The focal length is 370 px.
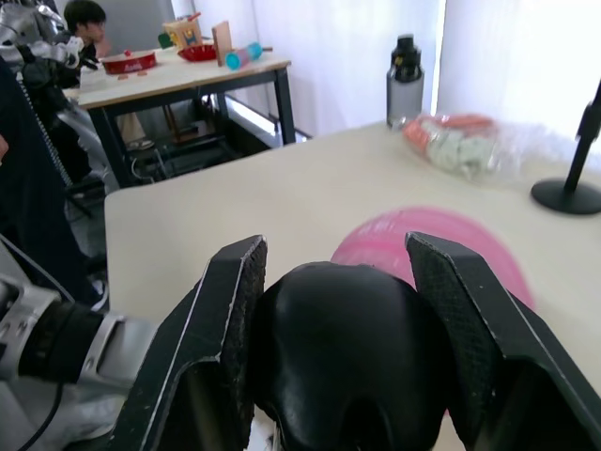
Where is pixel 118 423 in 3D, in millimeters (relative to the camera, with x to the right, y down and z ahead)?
(-26, 28, 51)

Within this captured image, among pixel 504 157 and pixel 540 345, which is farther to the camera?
pixel 504 157

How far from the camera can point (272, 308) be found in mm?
75

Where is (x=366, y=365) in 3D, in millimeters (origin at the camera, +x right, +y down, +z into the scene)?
(11, 25, 62)

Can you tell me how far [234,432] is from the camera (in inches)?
2.44

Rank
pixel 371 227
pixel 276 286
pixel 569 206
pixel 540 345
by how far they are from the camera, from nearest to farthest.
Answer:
pixel 540 345
pixel 276 286
pixel 371 227
pixel 569 206

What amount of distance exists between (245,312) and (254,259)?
14 millimetres

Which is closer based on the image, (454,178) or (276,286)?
(276,286)

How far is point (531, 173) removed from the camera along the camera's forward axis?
0.65m

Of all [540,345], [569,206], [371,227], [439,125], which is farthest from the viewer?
[439,125]

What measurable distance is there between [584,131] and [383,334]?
2.019 feet

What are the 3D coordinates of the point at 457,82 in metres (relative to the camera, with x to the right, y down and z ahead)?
(0.407, -0.368, 0.952)

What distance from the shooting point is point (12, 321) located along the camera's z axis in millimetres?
267

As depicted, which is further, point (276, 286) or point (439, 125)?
point (439, 125)

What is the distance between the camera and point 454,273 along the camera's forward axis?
0.07 m

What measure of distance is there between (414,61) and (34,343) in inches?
33.21

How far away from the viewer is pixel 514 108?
82.7 centimetres

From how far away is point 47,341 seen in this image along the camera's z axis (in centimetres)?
27.2

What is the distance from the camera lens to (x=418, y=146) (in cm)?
72.8

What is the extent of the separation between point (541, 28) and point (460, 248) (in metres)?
0.88

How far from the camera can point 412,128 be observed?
2.464 ft

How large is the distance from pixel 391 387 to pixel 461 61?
1.04 metres

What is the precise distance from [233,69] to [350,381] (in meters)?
1.66
